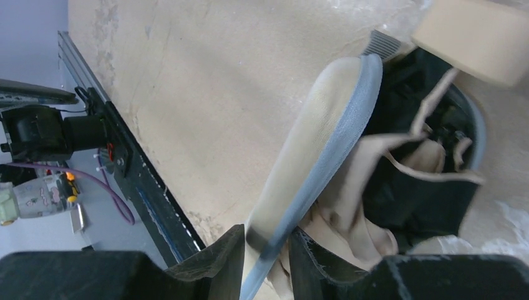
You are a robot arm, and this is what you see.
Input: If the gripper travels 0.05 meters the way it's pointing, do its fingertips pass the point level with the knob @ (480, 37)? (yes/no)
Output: yes
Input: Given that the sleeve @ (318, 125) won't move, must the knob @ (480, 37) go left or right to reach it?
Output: left
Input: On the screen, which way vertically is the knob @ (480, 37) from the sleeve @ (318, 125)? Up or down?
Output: up
